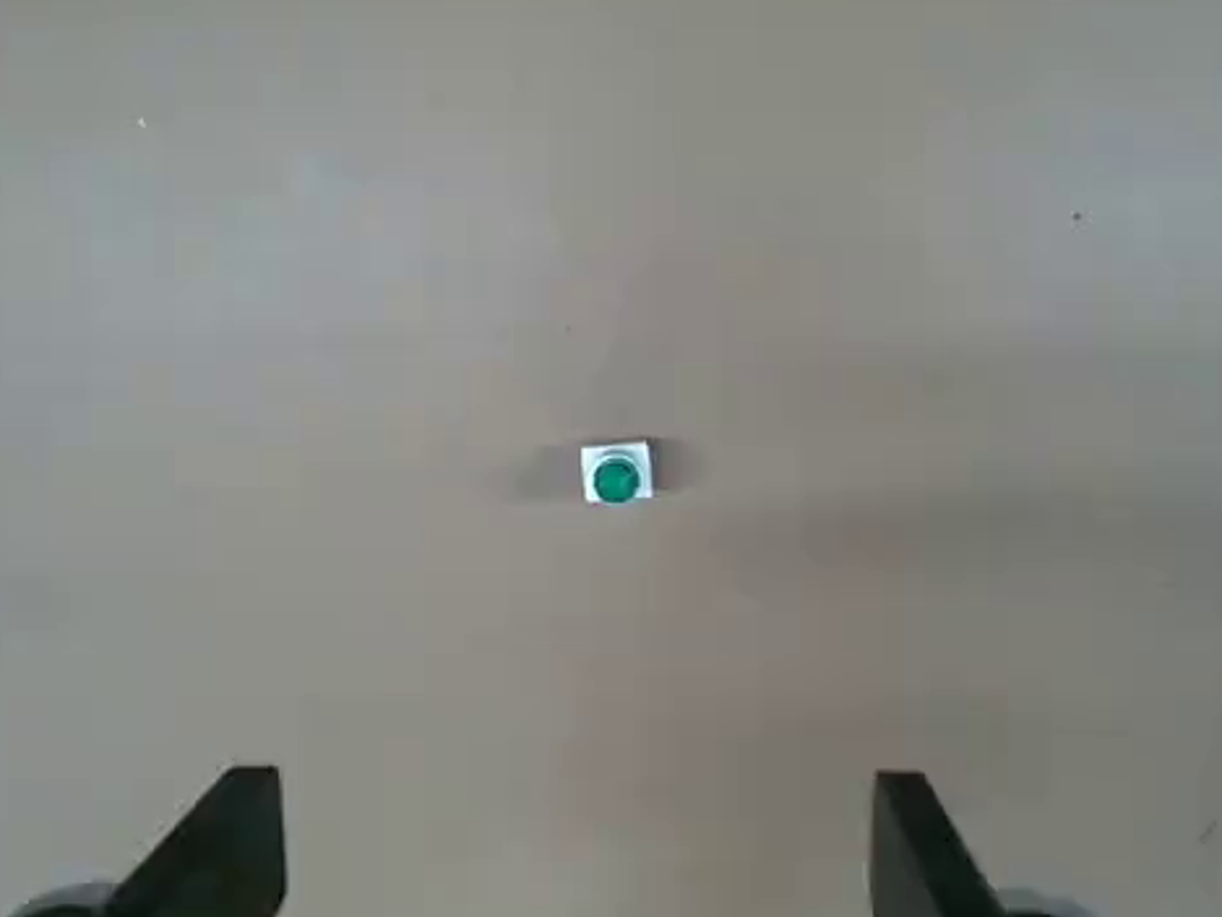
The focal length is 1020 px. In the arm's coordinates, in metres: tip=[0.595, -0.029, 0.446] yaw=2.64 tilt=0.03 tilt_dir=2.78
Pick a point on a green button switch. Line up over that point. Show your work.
Green button switch: at (616, 472)
Spot straight below the gripper: (616, 466)
Error right in the picture: about 0.001 m
Error up in the picture: about -0.003 m
Picture right, in the arm's axes = (cos(yaw), sin(yaw)) = (cos(2.64), sin(2.64)) = (-0.877, 0.481)
Picture up, in the arm's axes = (-sin(yaw), cos(yaw)) = (-0.481, -0.877)
Move = error right * picture right + error up * picture up = 0.001 * (-0.877, 0.481) + (-0.003) * (-0.481, -0.877) = (0.001, 0.003) m
Target = tip + move = (0.595, -0.029) + (0.001, 0.003) = (0.596, -0.026) m
Length of the move = sqrt(0.001^2 + 0.003^2) = 0.003 m
Lined up before moving (within 0.02 m)? 0.003 < 0.02, so yes
